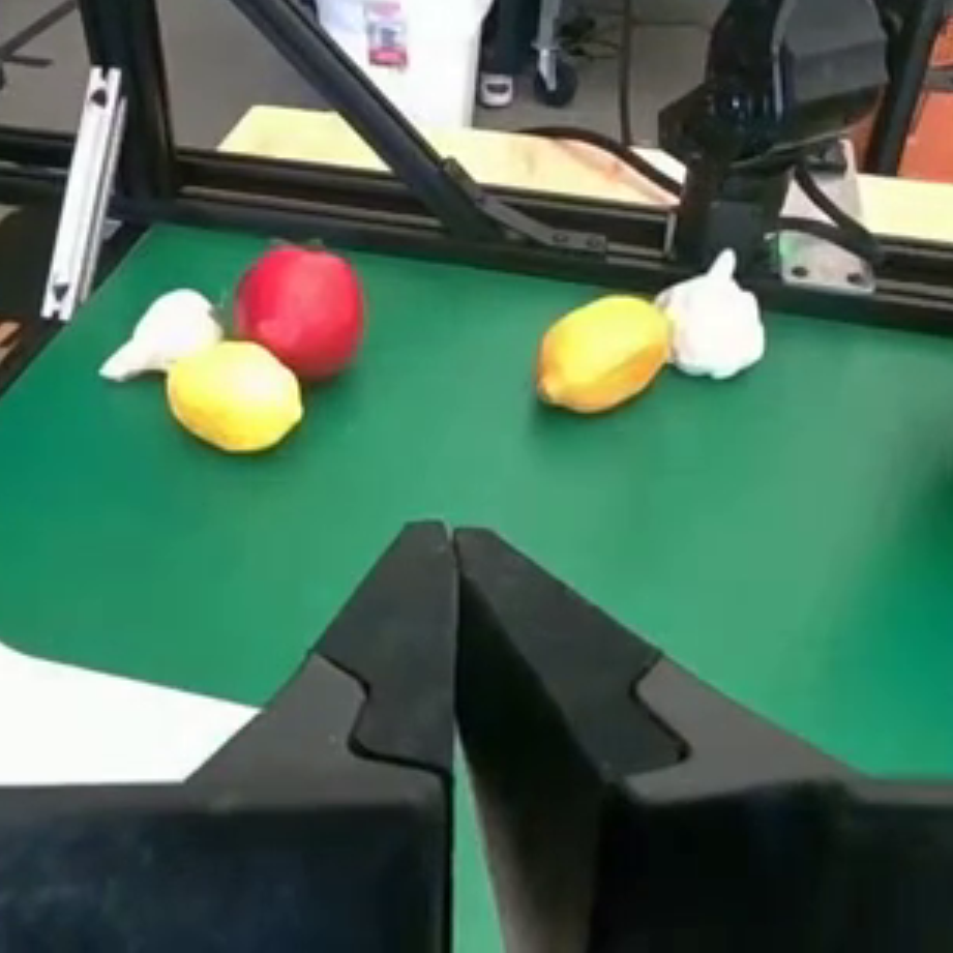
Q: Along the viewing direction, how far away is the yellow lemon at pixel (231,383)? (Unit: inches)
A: ~18.7 inches
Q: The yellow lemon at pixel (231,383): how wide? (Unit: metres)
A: ~0.063 metres
